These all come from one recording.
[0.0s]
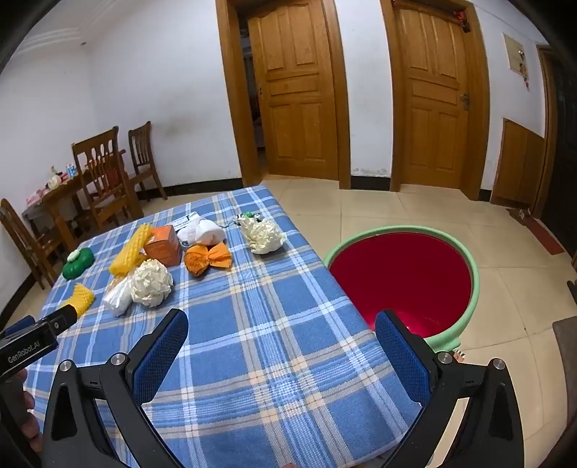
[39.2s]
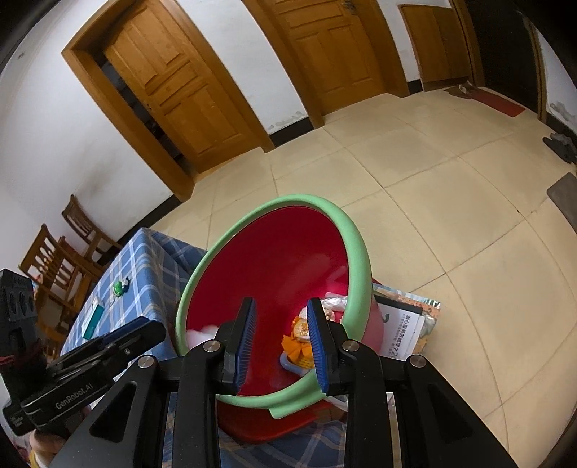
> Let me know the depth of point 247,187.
~58.9 in
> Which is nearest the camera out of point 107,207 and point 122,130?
point 122,130
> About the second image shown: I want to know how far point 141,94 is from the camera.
~54.6 in
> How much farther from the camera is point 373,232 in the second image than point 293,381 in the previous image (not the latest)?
26.5 in
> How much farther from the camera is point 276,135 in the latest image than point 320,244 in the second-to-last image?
14.0 in
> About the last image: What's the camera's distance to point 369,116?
~55.5 in
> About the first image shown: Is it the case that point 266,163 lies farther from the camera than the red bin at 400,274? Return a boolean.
true
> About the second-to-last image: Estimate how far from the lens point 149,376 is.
~2.5 in
